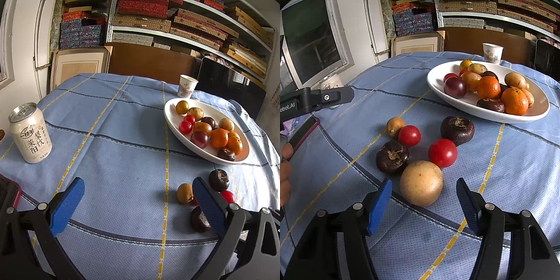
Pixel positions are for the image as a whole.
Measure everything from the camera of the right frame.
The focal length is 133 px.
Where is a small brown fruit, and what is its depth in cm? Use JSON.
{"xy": [395, 127], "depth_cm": 17.1}
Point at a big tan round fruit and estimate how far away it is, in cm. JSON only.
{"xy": [421, 183], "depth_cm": 11.1}
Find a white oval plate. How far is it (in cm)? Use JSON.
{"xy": [531, 117], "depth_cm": 13.3}
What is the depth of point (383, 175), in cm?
15.2
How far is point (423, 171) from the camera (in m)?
0.117
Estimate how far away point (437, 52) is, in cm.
50.9
